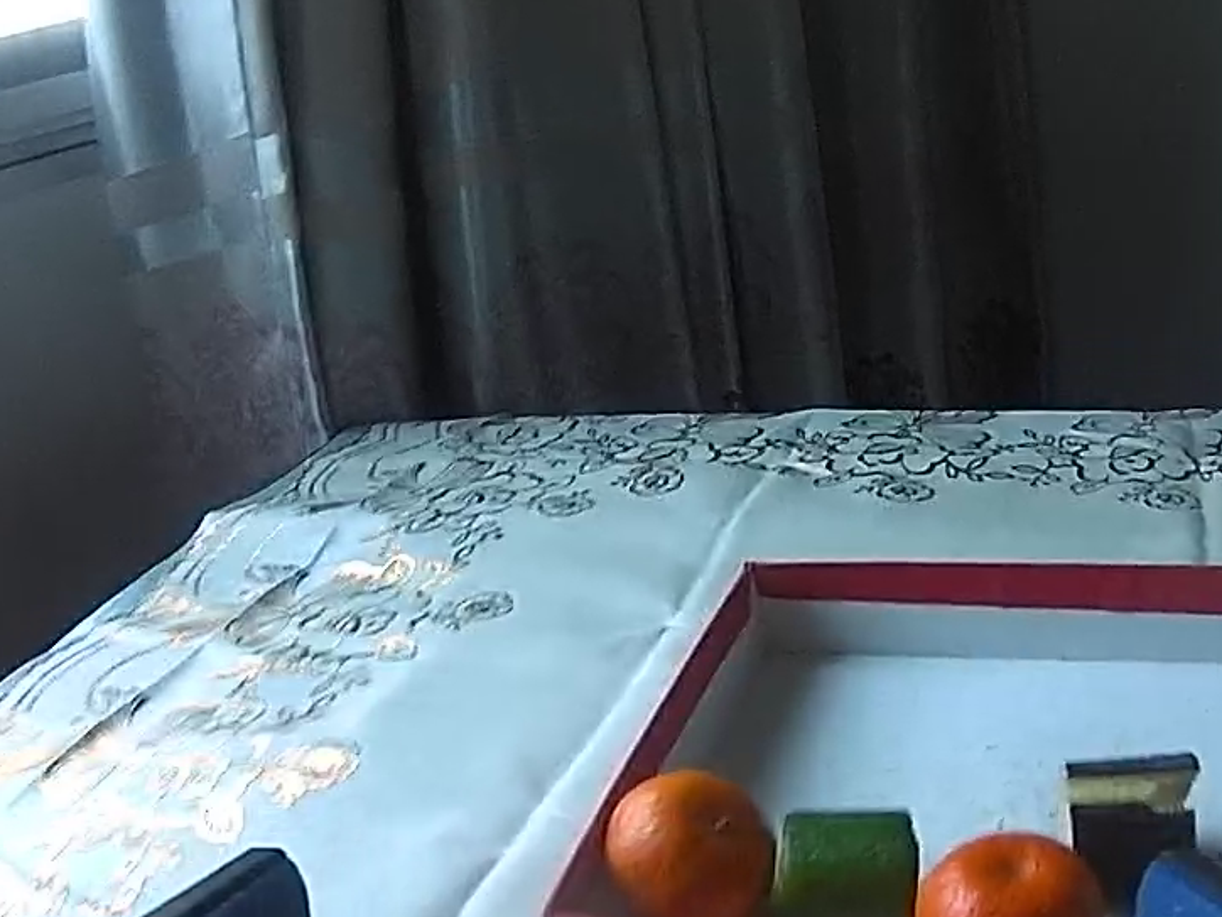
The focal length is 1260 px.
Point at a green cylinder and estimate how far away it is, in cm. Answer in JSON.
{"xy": [846, 870], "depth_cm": 29.8}
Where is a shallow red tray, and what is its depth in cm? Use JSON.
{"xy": [1116, 591], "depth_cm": 40.7}
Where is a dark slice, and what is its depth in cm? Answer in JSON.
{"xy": [1133, 784], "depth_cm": 30.3}
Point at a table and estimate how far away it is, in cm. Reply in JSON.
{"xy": [458, 566], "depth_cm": 54.5}
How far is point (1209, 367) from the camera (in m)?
1.25
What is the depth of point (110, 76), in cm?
71.4
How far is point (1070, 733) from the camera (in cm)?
37.9
